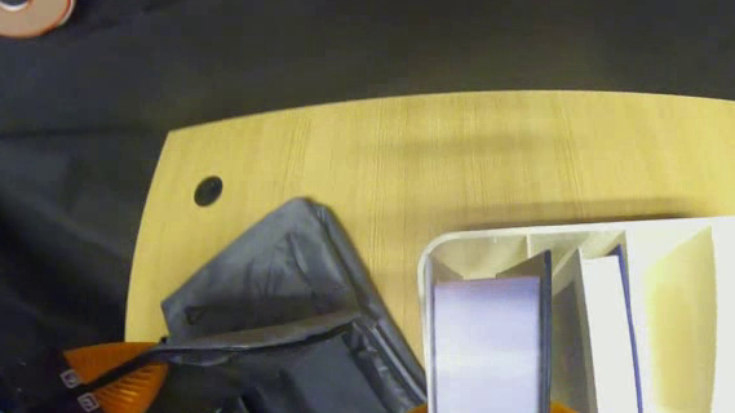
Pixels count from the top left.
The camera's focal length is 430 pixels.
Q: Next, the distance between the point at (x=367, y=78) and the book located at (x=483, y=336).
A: 57 centimetres
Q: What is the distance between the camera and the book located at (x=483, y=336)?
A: 10 centimetres
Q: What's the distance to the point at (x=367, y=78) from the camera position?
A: 60 centimetres
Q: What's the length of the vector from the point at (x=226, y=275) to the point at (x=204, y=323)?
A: 8 centimetres
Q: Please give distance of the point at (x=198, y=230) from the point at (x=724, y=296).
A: 69 centimetres
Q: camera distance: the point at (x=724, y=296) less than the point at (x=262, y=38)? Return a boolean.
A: True
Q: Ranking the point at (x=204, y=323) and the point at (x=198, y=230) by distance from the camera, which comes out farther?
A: The point at (x=198, y=230)
